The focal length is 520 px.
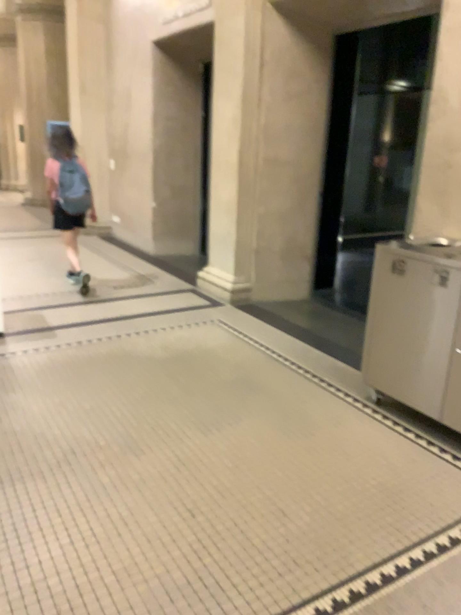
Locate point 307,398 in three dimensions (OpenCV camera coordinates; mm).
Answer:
(489, 616, 3266)

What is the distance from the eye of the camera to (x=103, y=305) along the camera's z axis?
4.80m

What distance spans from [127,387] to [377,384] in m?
1.56

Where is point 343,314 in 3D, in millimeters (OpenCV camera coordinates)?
(1091, 134, 4984)

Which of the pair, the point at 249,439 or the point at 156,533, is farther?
the point at 249,439

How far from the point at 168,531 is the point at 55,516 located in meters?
0.48

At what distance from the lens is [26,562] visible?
1928 millimetres

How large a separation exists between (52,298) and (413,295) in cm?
334

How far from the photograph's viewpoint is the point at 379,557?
6.53 ft

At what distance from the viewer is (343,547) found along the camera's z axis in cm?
205

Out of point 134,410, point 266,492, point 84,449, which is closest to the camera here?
point 266,492

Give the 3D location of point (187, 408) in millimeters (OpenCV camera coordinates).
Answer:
(-251, 639, 3086)

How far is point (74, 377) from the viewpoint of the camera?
3439 mm

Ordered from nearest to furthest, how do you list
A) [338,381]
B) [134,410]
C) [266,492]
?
[266,492]
[134,410]
[338,381]

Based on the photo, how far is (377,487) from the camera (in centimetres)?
243

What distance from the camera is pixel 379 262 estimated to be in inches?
119

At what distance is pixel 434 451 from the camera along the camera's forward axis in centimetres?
275

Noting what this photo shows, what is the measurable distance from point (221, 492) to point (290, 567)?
0.51 metres

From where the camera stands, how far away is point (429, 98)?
126 inches

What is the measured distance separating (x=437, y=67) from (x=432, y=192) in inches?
29.4

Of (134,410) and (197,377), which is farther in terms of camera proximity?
(197,377)

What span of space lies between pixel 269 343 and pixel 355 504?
194 centimetres

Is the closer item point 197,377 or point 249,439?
point 249,439
